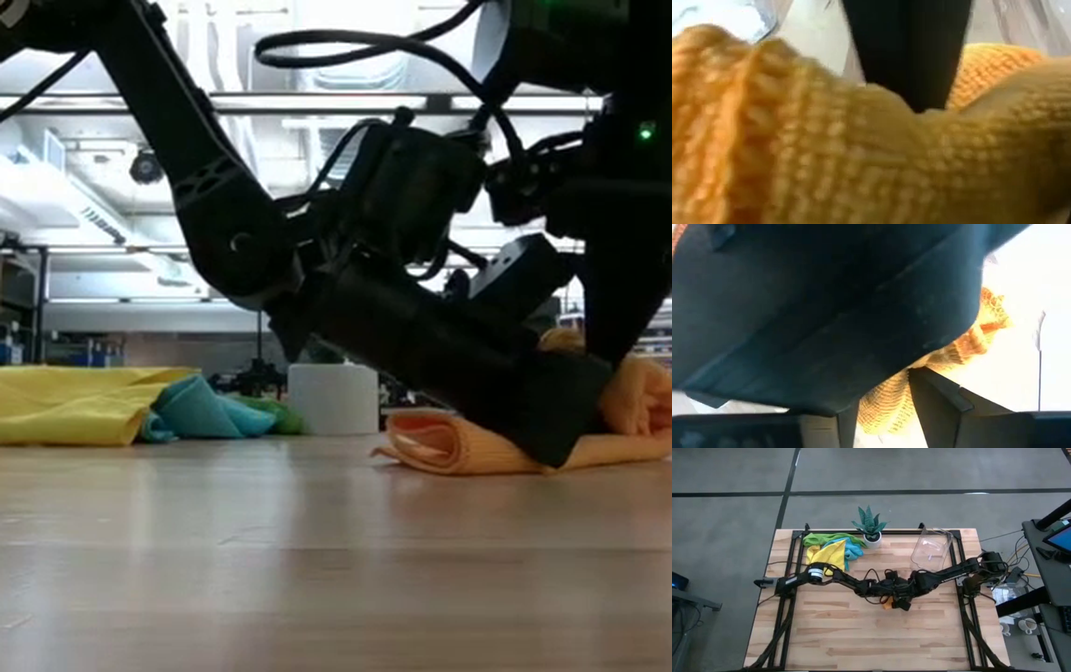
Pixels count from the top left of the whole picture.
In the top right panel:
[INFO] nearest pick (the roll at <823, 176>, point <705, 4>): the roll at <823, 176>
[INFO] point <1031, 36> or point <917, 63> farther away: point <1031, 36>
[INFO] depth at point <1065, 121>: 0.063 meters
